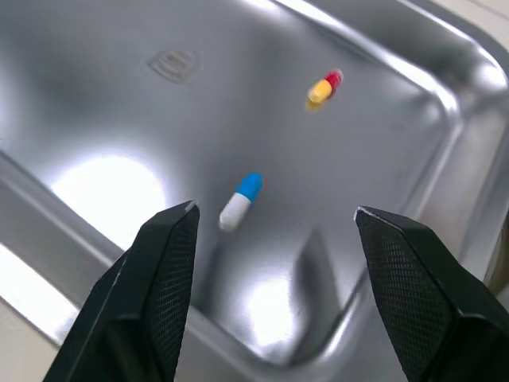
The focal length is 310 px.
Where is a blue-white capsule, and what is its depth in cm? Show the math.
Location: (232, 214)
Opposite edges: (223, 229), (258, 174)
Span in the image = sqrt((258 - 223)^2 + (229 - 174)^2) = 65 px
Real span: about 2.9 cm
Depth = focal length * real span / span in the image = 310 * 2.9 / 65 = 13.8 cm
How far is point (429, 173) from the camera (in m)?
0.15
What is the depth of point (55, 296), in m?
0.09
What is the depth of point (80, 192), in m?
0.12
